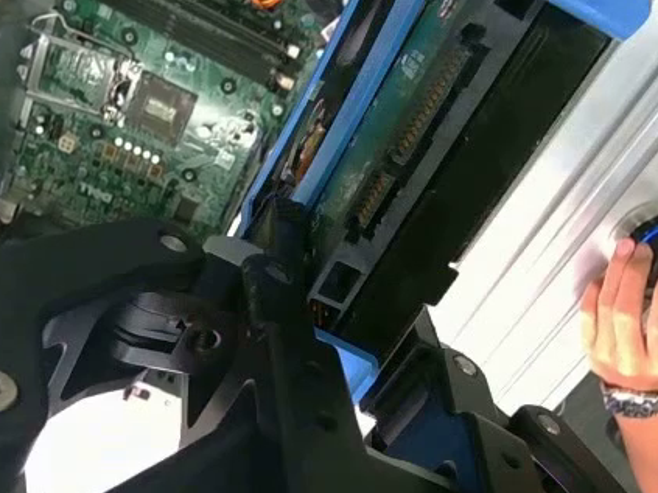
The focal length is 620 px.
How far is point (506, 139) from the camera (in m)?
0.11
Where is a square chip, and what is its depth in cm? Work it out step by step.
Pixel: (161, 111)
Edge pixels: (135, 96), (187, 120)
Apparent size = sqrt((187 - 135)**2 + (120 - 96)**2) = 57 px
Real size ~ 4.0 cm
Depth = focal length * real size / apparent size = 620 * 4.0 / 57 = 43.5 cm
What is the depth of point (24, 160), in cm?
47.0
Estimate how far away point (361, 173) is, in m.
0.13
